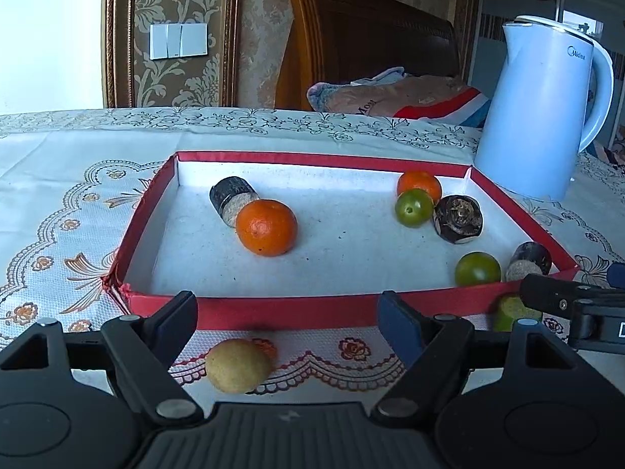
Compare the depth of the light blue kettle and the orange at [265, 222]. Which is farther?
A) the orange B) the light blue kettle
B) the light blue kettle
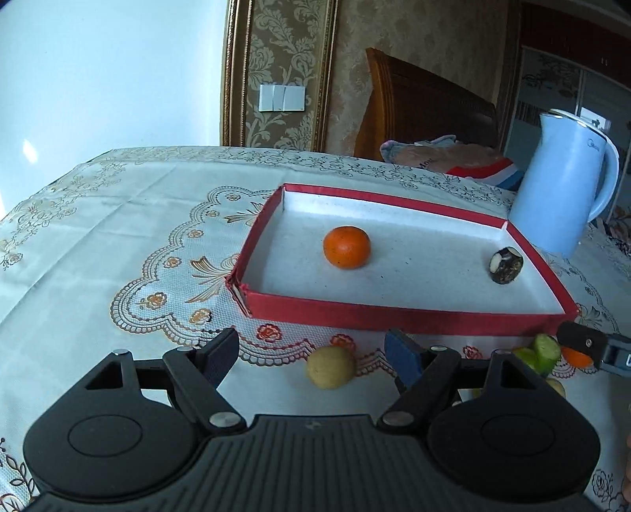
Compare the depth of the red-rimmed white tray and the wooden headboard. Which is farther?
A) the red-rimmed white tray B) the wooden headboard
B) the wooden headboard
